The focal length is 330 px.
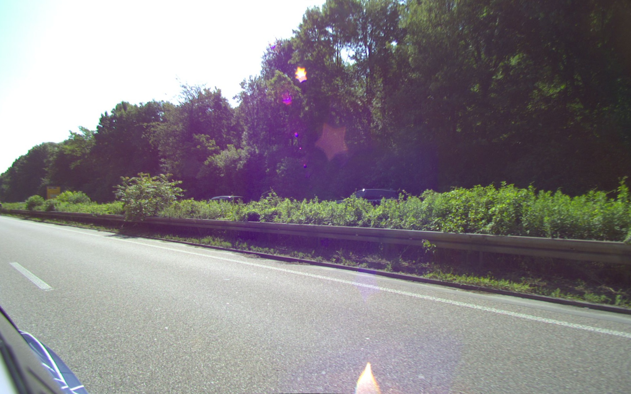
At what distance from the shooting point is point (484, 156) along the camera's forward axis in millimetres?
21427

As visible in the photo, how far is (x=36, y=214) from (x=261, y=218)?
32689 millimetres

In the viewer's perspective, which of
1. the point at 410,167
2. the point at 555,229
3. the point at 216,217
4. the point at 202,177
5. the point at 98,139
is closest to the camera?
the point at 555,229

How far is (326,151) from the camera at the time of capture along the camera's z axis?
100ft

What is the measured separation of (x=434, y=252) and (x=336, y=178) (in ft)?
72.2

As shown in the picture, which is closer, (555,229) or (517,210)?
(555,229)

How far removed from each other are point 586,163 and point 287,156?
26.1 m

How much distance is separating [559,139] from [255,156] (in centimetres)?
2679

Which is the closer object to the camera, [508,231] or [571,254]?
[571,254]

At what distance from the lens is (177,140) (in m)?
50.0

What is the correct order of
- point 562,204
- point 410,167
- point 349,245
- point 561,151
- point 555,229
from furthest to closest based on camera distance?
1. point 410,167
2. point 561,151
3. point 349,245
4. point 562,204
5. point 555,229

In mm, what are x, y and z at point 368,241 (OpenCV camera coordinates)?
(1299, 1003, 7376)

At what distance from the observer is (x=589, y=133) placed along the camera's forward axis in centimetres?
1914

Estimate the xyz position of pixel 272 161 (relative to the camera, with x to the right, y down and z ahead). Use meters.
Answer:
(-4.11, -3.61, 35.55)

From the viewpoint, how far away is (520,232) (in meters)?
5.73

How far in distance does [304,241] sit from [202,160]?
4036 centimetres

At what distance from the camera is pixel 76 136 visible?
258 ft

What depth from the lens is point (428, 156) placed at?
23.7 m

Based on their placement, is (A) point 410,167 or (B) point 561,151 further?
(A) point 410,167

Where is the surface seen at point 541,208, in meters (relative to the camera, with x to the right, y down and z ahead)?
(4.02, 0.21, 5.72)

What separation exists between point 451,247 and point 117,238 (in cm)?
1389

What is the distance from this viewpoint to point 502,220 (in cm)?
603

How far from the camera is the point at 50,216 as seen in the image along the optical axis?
2756 centimetres
